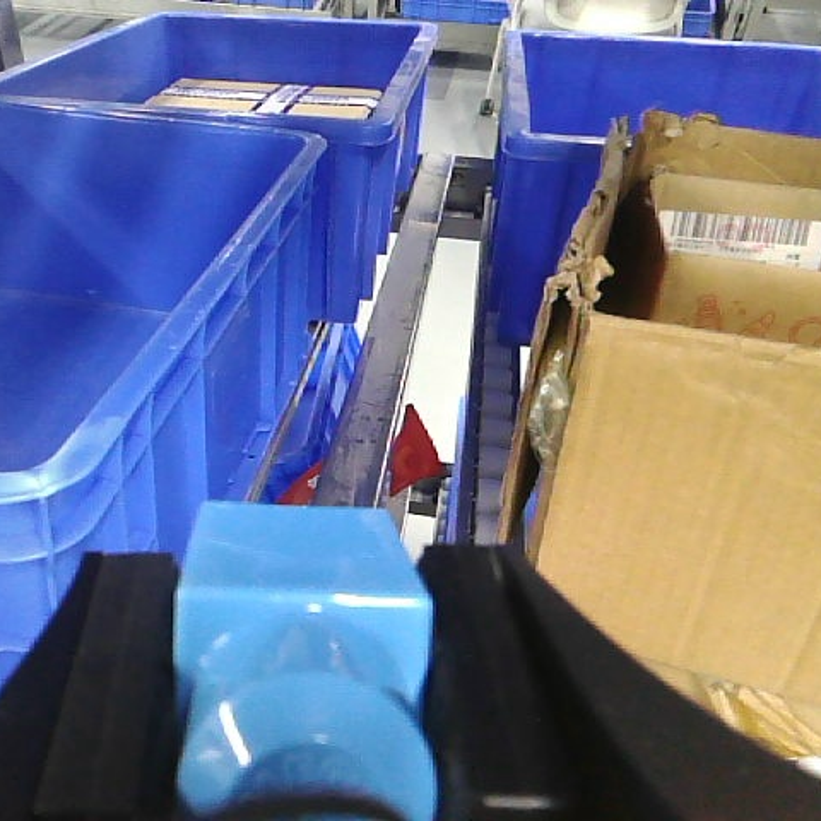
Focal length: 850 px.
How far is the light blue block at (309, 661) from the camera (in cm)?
9.4
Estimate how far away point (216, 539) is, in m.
0.11
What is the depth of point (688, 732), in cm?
7.4
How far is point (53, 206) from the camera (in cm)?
66.0
